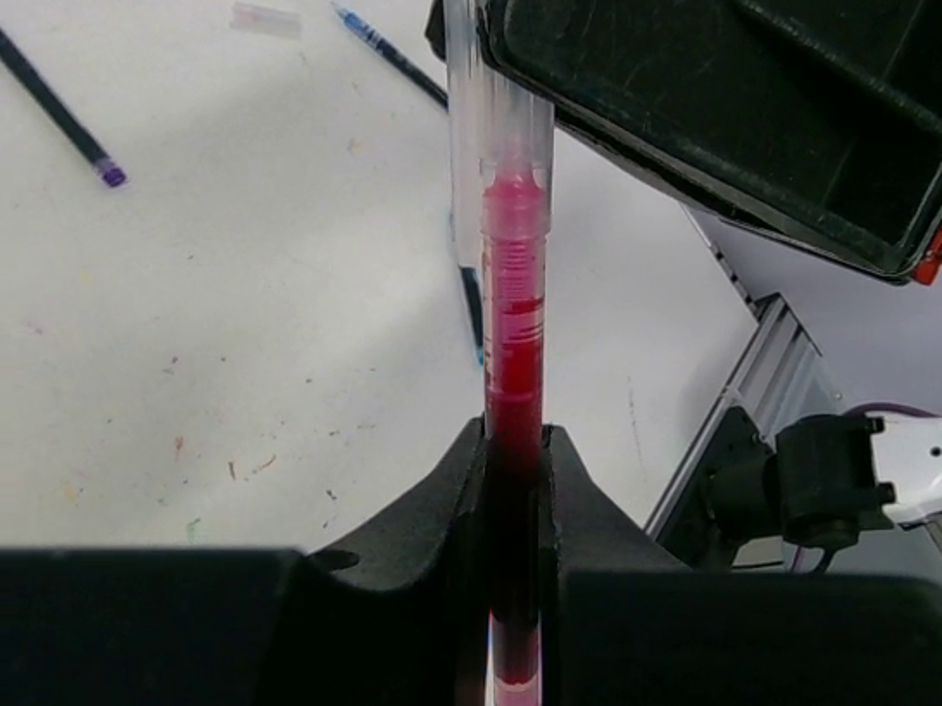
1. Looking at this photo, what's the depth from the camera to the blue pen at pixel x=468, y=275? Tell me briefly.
Around 461 millimetres.
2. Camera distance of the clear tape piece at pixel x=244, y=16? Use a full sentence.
The clear tape piece at pixel x=244, y=16 sits about 411 millimetres away.
